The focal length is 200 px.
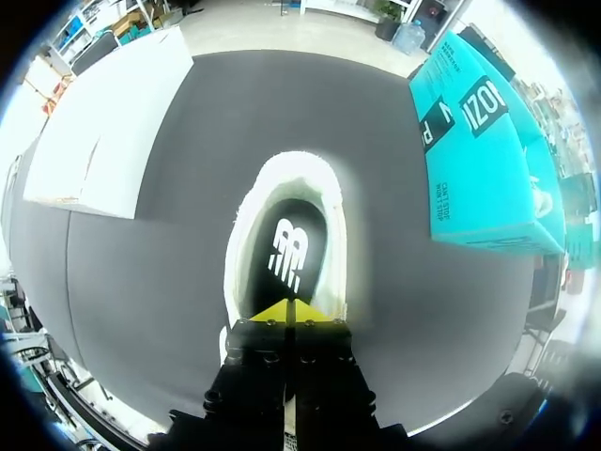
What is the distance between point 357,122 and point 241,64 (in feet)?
0.685

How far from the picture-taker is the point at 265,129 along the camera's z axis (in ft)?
0.713

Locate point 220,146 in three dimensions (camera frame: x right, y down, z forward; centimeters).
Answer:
(-8.9, -9.8, 21.2)

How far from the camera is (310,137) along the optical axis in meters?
0.219

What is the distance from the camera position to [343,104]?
22.8 centimetres

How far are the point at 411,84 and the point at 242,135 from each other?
304 mm

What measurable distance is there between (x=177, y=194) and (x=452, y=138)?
328 mm

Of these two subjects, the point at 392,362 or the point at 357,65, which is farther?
the point at 357,65

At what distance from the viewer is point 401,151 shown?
22.5cm

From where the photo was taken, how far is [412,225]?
0.214 meters

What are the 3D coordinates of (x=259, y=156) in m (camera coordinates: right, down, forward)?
(-0.039, -0.081, 0.213)

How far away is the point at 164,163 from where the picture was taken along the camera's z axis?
0.206 metres

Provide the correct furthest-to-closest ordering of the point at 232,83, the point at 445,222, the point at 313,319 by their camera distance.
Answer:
1. the point at 232,83
2. the point at 445,222
3. the point at 313,319

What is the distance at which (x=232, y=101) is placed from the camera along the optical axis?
0.221m

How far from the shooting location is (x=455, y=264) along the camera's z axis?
0.213 m

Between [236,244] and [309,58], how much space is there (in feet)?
1.041

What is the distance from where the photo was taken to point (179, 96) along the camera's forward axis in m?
0.219

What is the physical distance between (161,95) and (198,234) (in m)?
0.213

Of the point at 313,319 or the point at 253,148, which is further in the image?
the point at 253,148

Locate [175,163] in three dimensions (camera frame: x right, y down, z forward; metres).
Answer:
(-0.149, -0.080, 0.207)

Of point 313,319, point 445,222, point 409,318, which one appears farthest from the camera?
point 409,318

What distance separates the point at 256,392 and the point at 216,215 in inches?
7.24
